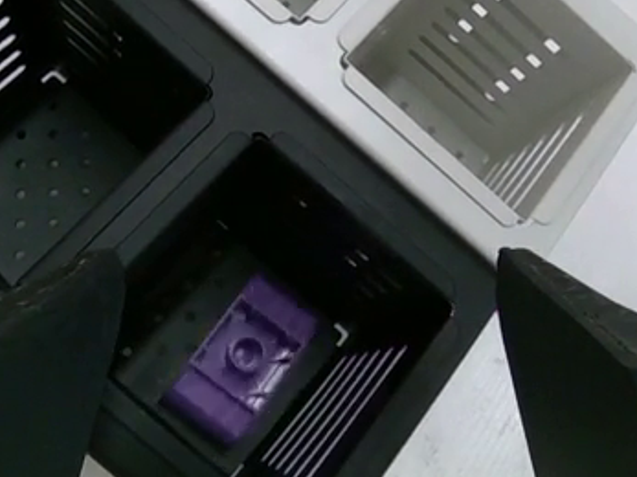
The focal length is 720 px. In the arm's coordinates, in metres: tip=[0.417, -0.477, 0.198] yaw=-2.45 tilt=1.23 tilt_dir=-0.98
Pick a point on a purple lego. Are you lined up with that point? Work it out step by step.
Purple lego: pixel (250, 349)
Spot straight below the gripper: (227, 337)
Offset right in the image: about 0.009 m
Offset up in the image: about -0.005 m
Image right, in the arm's axes = (cos(yaw), sin(yaw)) = (cos(-2.45), sin(-2.45)) = (-0.770, -0.638)
Image up, in the arm's axes = (-sin(yaw), cos(yaw)) = (0.638, -0.770)
Move = offset right * image right + offset up * image up = 0.009 * (-0.770, -0.638) + (-0.005) * (0.638, -0.770) = (-0.010, -0.002) m
New position = tip + move = (0.417, -0.477) + (-0.010, -0.002) = (0.407, -0.479) m
Length of the move = sqrt((-0.010)^2 + (-0.002)^2) = 0.010 m
Lined up (within 0.02 m)? 0.010 < 0.02, so yes
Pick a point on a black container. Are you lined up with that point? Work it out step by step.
Black container: pixel (10, 103)
Spot straight below the gripper: (227, 337)
Offset right in the image: about -0.089 m
Offset up in the image: about 0.090 m
Image right, in the arm's axes = (cos(yaw), sin(yaw)) = (cos(-2.45), sin(-2.45)) = (-0.770, -0.638)
Image up, in the arm's axes = (-sin(yaw), cos(yaw)) = (0.638, -0.770)
Move = offset right * image right + offset up * image up = -0.089 * (-0.770, -0.638) + 0.090 * (0.638, -0.770) = (0.126, -0.013) m
New position = tip + move = (0.417, -0.477) + (0.126, -0.013) = (0.543, -0.490) m
Length of the move = sqrt(0.126^2 + (-0.013)^2) = 0.127 m
Lined up (within 0.02 m)? 0.127 >= 0.02, so no
